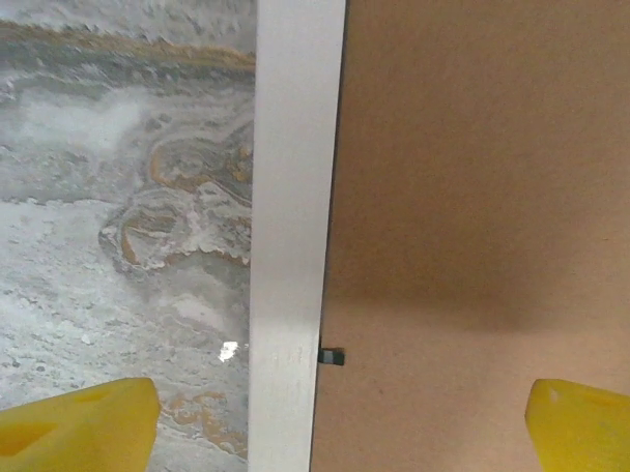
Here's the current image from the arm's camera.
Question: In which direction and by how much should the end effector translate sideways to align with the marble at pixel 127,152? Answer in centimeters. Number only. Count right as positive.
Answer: -6.2

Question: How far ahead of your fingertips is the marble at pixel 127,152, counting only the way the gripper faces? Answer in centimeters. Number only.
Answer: 4.7

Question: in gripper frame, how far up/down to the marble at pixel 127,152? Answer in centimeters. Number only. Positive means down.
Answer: -4.7

